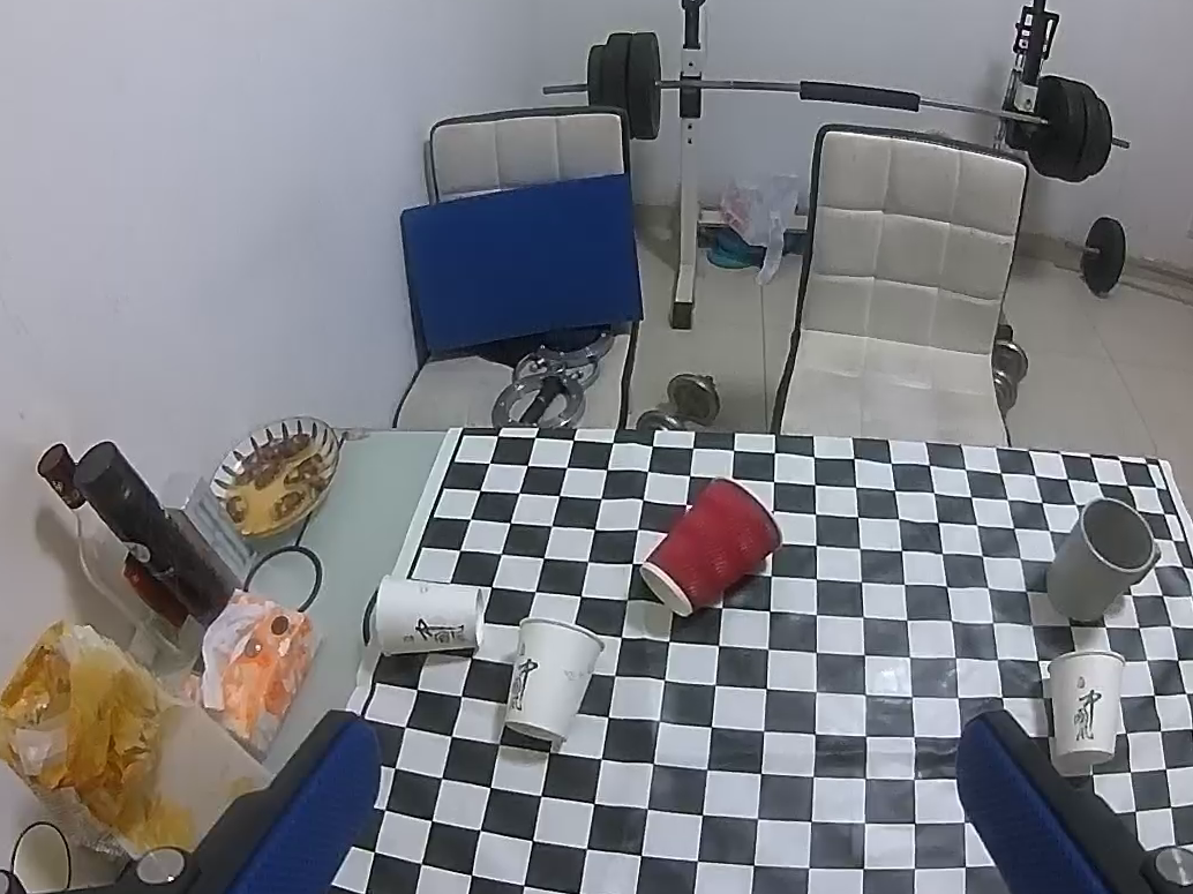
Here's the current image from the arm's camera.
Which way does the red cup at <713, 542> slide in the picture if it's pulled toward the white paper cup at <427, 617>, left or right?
left
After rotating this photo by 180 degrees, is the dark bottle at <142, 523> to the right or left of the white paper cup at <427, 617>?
right
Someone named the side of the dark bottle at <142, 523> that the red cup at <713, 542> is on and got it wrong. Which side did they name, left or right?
left
